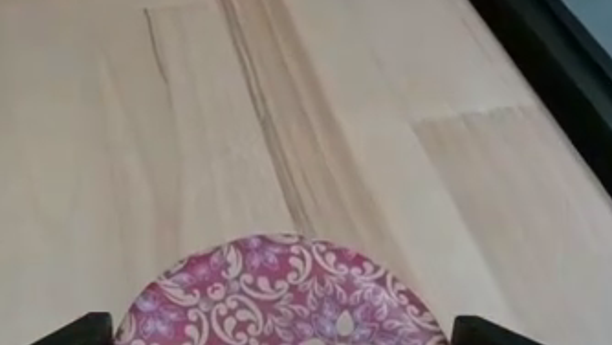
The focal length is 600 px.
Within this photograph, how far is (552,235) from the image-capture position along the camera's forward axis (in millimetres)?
160

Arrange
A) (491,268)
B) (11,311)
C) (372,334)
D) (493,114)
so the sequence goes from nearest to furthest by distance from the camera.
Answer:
1. (372,334)
2. (11,311)
3. (491,268)
4. (493,114)

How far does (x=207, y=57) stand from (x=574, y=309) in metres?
0.122

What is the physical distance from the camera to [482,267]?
0.151 meters

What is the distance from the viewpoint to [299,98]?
0.588ft

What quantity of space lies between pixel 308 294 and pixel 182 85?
0.101 meters

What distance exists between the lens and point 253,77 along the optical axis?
18.2 cm

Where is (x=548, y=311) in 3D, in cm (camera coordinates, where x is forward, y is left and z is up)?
(14.6, -5.7, -3.3)

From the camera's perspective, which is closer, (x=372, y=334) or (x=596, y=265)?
(x=372, y=334)

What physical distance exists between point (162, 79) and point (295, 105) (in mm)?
41

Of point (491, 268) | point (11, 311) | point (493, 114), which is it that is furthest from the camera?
point (493, 114)

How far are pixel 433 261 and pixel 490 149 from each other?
4.3cm

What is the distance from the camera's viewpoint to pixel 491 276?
150mm

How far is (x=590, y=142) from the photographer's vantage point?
0.191 meters

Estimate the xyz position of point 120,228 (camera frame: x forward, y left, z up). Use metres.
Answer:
(0.144, 0.047, -0.014)

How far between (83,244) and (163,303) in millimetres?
60

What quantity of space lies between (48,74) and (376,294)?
12.7 centimetres

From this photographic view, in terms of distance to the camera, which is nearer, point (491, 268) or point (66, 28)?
point (491, 268)

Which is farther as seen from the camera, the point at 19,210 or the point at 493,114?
the point at 493,114

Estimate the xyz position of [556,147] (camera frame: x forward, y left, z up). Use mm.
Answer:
(179, -70, 6)

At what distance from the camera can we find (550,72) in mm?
205

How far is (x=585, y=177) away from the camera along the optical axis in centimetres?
17.4

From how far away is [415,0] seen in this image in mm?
214
